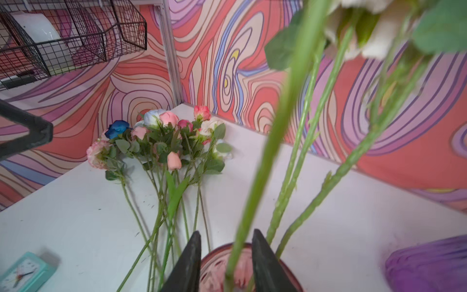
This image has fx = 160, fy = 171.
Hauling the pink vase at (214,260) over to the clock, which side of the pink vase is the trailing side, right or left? right
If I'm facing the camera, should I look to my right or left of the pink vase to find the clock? right
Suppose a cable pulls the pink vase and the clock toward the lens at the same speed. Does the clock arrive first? no
